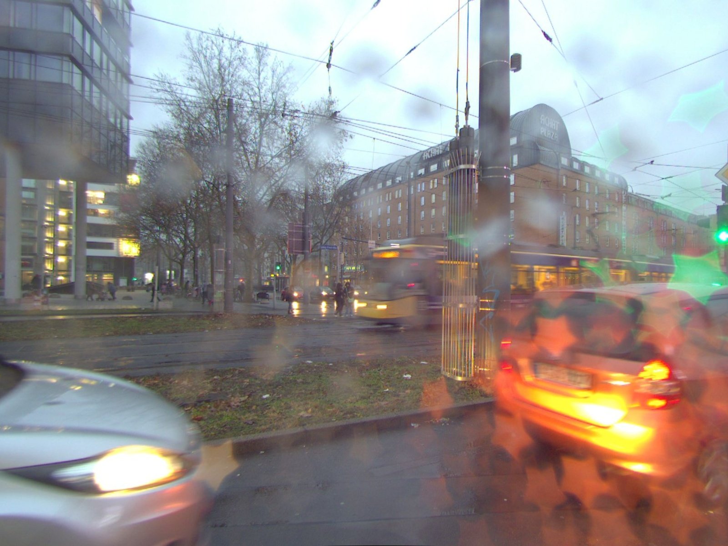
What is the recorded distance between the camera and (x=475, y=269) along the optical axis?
6.19 m

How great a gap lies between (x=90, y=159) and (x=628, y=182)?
35869mm

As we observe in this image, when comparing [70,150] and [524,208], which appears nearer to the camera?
[70,150]

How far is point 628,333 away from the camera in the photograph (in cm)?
288

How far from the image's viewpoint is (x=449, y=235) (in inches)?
242

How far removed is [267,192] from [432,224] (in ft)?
127

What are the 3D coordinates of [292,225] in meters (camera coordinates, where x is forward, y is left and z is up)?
(38.85, 6.11, 3.93)

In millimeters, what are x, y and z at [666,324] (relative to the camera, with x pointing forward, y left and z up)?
(2976, -2067, -334)

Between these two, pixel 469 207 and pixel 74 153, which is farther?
pixel 74 153

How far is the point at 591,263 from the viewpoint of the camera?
21.4 metres

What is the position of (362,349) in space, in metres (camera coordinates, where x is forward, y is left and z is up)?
(10.57, 0.03, -1.74)

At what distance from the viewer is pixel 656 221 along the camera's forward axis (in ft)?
34.8

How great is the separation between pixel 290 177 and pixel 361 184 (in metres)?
19.3

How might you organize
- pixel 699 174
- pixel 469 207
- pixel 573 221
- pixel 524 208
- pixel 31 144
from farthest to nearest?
pixel 573 221 → pixel 524 208 → pixel 31 144 → pixel 699 174 → pixel 469 207

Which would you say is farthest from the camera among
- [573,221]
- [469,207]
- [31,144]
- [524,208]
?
[573,221]

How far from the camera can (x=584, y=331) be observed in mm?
3718

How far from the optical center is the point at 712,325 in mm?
3569

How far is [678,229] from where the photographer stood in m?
10.4

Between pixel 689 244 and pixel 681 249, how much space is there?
0.64 feet

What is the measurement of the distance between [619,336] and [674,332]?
0.34m

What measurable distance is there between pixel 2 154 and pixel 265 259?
19.6m

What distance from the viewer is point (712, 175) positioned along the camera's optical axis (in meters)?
9.92
